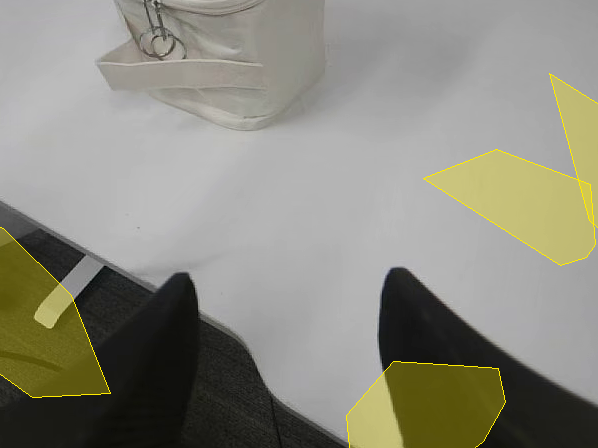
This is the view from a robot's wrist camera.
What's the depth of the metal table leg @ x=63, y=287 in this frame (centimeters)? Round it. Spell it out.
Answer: one hundred seventeen centimetres
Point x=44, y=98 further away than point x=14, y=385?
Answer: no
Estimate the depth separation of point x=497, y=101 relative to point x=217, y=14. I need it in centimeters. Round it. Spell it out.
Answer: nine centimetres
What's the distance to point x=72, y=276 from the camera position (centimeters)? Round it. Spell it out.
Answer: one hundred nineteen centimetres
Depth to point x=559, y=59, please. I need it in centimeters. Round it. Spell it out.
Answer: forty-six centimetres
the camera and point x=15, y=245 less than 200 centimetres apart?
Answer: yes
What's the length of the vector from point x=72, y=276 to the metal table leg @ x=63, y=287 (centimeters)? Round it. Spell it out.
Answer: three centimetres
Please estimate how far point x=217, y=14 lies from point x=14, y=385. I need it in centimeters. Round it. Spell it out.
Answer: one hundred five centimetres
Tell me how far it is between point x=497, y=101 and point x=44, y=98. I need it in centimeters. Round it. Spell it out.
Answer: forty-four centimetres
